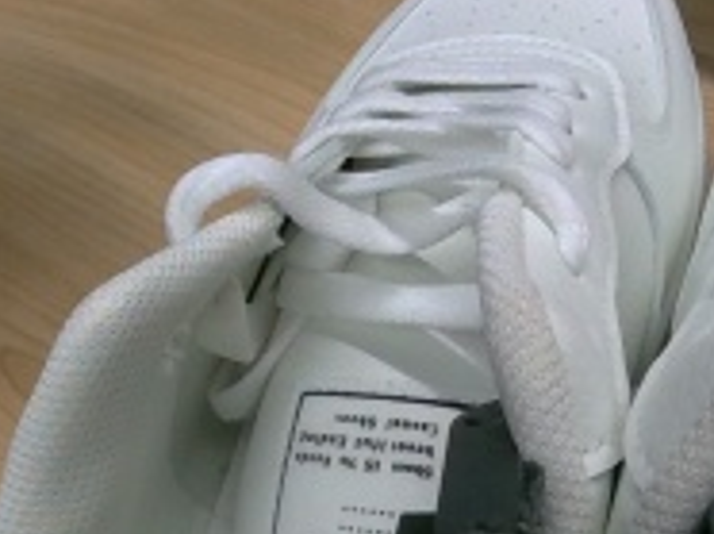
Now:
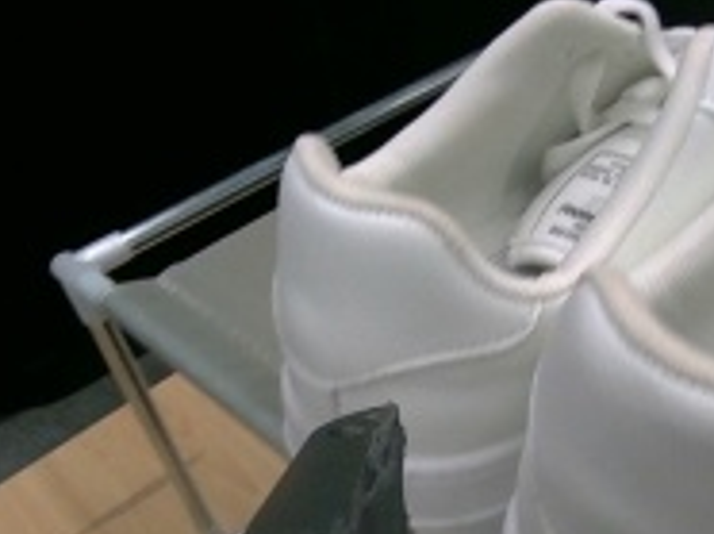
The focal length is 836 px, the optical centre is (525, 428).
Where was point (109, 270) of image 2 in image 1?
out of view
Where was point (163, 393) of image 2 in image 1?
out of view
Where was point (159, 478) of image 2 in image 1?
out of view
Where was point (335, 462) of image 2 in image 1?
on the gripper
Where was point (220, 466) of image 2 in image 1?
out of view
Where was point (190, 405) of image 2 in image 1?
out of view
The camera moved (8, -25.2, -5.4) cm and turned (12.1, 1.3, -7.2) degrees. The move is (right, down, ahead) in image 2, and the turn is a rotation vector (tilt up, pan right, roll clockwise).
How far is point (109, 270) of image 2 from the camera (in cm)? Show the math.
Same point in image 1: out of view, so can't triangulate
Estimated depth ≈ 33.2 cm
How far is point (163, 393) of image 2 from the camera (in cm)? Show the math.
Same point in image 1: out of view, so can't triangulate
Estimated depth ≈ 54.2 cm
